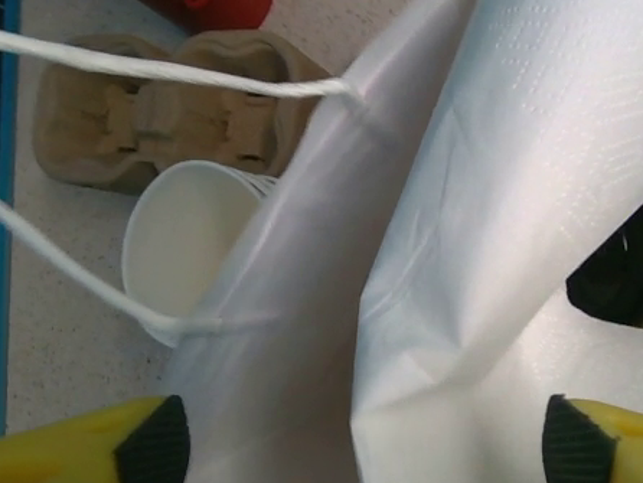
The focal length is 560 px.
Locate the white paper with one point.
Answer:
(531, 165)

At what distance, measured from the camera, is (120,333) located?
50.2 cm

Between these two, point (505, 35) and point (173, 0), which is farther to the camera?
point (173, 0)

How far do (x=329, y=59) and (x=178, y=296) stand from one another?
0.797ft

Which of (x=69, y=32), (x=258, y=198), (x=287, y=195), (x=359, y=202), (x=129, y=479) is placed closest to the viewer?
(x=129, y=479)

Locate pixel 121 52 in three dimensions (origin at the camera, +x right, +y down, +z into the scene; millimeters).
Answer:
(-138, -131, 391)

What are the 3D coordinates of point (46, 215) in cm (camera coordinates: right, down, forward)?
(-26.2, -2.5, 55.0)

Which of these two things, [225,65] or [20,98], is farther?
[20,98]

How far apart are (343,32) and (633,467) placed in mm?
418

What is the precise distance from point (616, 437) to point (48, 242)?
0.548m

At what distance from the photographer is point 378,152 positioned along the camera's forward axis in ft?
0.532

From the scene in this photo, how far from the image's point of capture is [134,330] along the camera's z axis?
19.50 inches

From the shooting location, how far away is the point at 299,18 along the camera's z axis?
454mm

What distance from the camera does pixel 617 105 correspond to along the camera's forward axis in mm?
100

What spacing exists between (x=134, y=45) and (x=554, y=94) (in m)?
0.348

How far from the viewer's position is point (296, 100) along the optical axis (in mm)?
331

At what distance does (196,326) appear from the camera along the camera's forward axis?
6.25 inches

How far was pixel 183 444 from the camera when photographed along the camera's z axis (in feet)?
0.332
